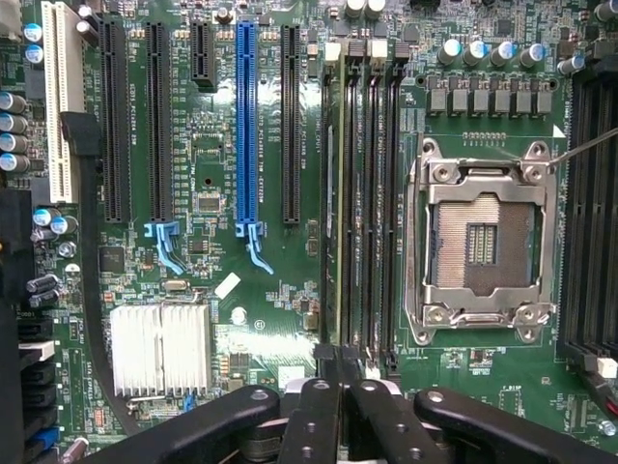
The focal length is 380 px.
Input: How far is the motherboard at (212, 145) to the heatsink at (159, 349)? Roughly is fine.
Output: 4 in.
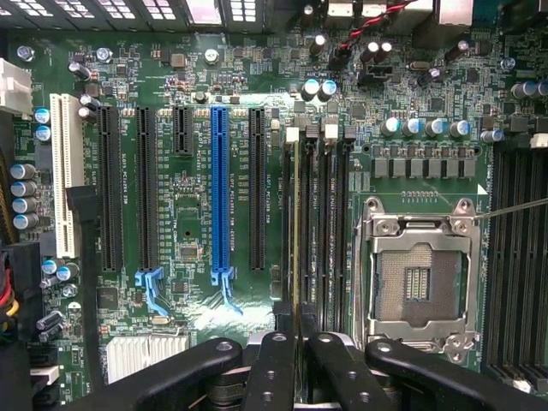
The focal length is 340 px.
Input: How far is the spot at pixel (520, 161) to the spot at pixel (160, 166)? Roughly is fine.
Output: 8 in.
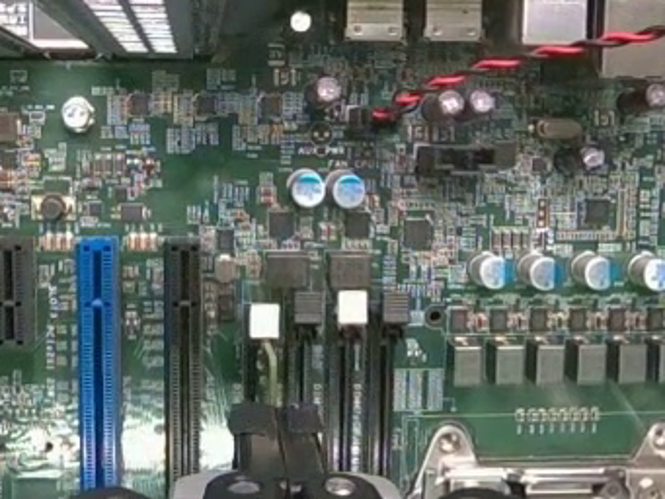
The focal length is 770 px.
Input: How far is the green motherboard at (0, 166) to the spot at pixel (574, 147)? Roughly is fine.
Output: 6 in.
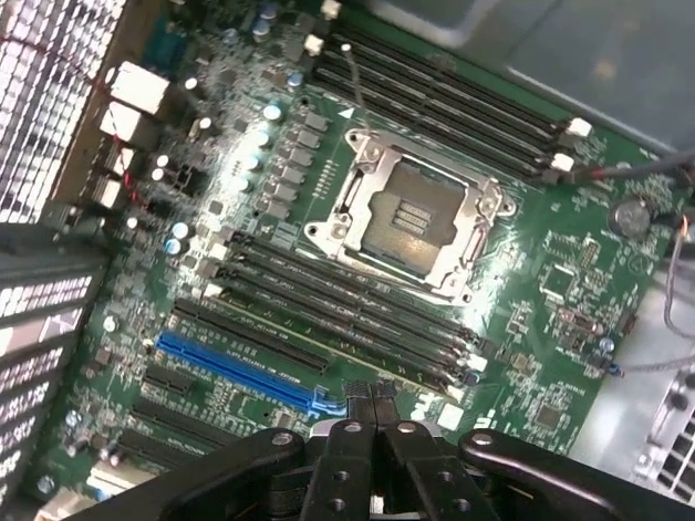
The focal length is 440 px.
Input: How far is the motherboard at (549, 360) to the empty silver processor socket at (410, 211)? Roughly is fine.
Output: 5 in.
